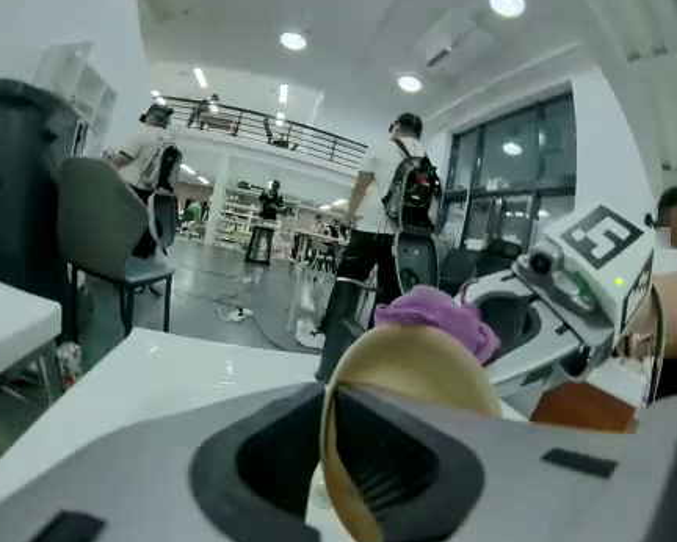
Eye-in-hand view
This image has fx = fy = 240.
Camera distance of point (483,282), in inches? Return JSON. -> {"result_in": 7.7}
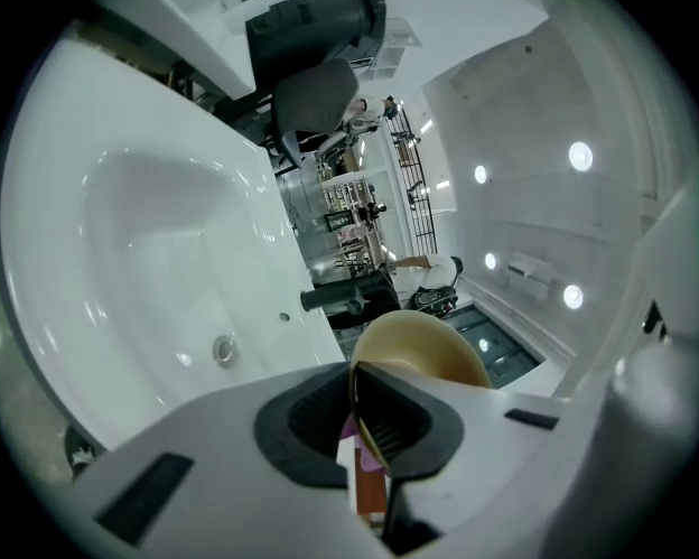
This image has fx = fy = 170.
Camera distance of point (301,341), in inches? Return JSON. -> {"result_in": 12.0}
